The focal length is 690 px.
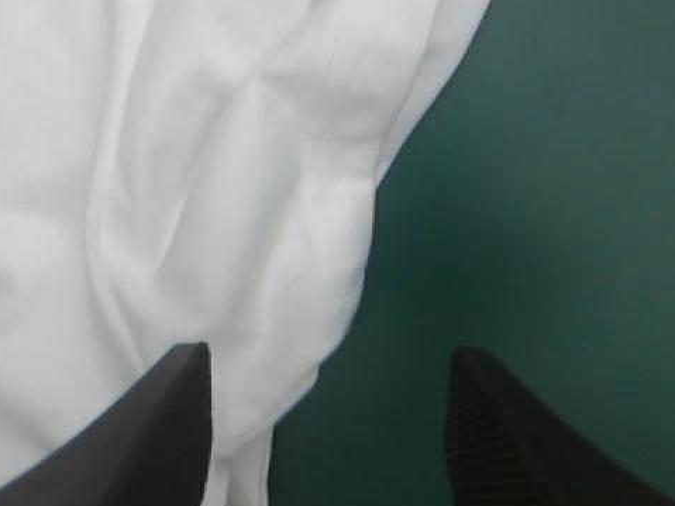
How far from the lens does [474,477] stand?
106 millimetres

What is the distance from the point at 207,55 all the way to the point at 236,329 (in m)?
0.082

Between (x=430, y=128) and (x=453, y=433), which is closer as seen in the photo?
(x=453, y=433)

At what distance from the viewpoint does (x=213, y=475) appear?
215 mm

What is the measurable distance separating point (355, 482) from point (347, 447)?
0.037 feet

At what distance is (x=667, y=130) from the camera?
18.8 cm

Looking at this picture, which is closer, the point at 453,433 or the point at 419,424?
the point at 453,433

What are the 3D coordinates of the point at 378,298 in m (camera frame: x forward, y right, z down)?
(0.205, 0.012, 0.013)

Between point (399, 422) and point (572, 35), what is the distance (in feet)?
0.393

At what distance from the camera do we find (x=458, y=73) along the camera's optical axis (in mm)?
192

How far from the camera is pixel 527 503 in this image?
8.3 centimetres

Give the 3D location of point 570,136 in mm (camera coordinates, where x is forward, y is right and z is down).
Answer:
(191, 64, -32)

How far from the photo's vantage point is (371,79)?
0.641 feet

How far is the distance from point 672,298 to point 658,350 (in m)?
0.015

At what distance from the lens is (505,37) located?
0.189 metres

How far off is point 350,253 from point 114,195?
0.242 ft

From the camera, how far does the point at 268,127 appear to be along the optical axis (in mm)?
201

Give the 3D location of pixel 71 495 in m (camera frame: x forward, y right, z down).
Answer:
(0.075, -0.028, 0.025)

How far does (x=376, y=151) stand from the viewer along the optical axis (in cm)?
19.8
